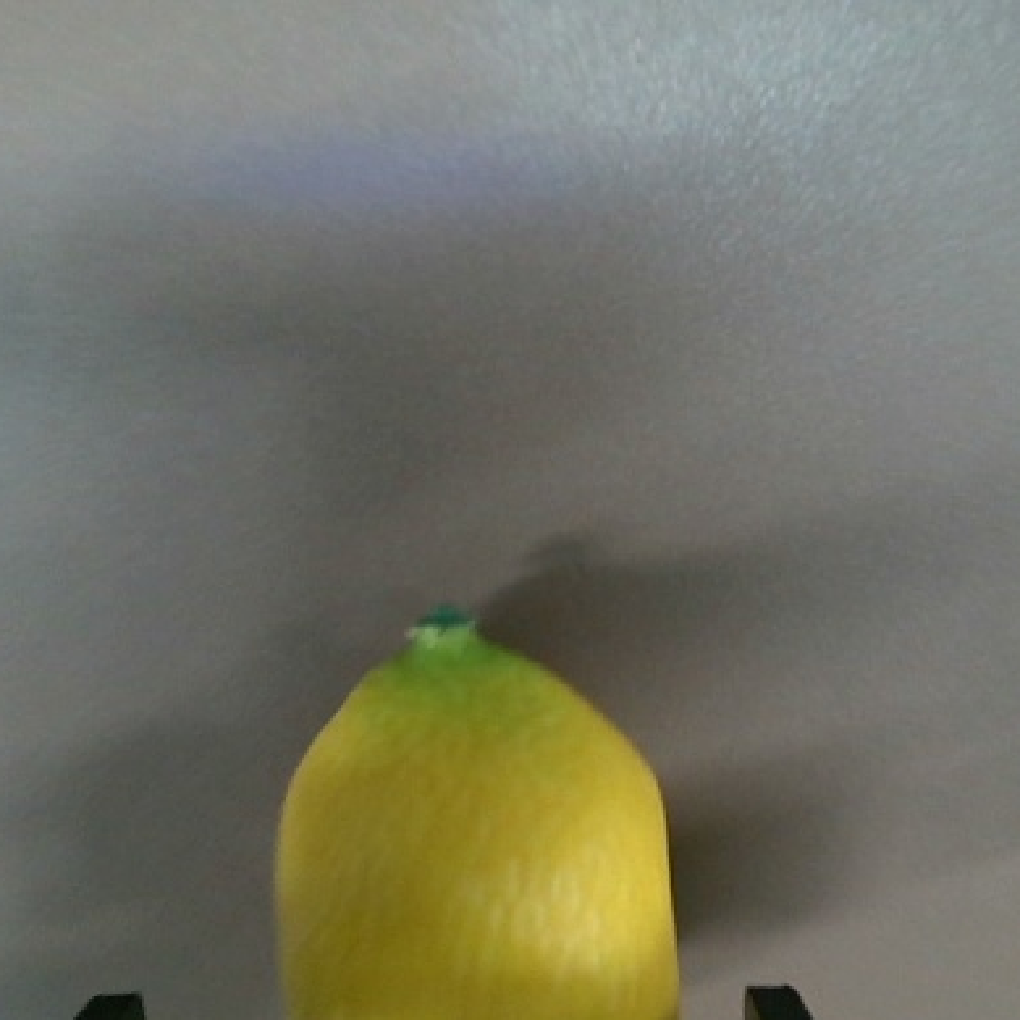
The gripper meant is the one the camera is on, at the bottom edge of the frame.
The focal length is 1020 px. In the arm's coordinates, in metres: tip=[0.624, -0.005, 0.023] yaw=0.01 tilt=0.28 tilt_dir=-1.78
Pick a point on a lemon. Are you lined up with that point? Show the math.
Lemon: at (470, 853)
Going straight down, the gripper lands at: (448, 1002)
Gap right in the image ≈ 0.006 m
Gap up in the image ≈ 0.042 m
Image right, in the arm's axes = (cos(yaw), sin(yaw)) = (cos(0.01), sin(0.01)) = (1.000, 0.010)
Image up, in the arm's axes = (-sin(yaw), cos(yaw)) = (-0.010, 1.000)
Move = gap right × image right + gap up × image up = 0.006 × (1.000, 0.010) + 0.042 × (-0.010, 1.000) = (0.006, 0.042) m
Target = tip + move = (0.624, -0.005) + (0.006, 0.042) = (0.630, 0.037) m
Length of the move = √(0.006² + 0.042²) = 0.042 m
Lined up (within 0.02 m)? 0.042 ≥ 0.02, so no
